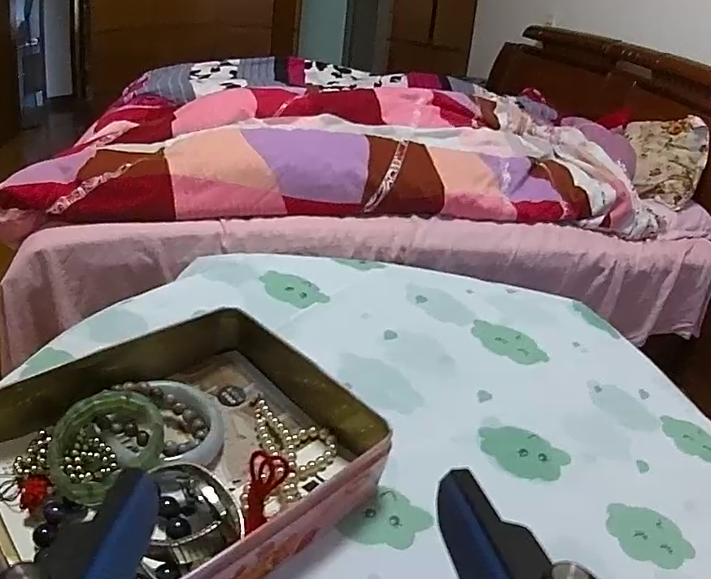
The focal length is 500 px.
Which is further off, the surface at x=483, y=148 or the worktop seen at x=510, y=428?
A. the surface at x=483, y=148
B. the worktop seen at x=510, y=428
A.
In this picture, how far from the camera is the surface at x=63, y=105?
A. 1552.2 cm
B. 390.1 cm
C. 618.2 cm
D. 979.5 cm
B.
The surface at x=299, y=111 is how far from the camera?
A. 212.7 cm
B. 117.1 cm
B.
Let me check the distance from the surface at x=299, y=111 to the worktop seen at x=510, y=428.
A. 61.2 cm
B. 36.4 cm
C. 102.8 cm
C.
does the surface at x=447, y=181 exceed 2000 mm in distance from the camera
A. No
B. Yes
A.
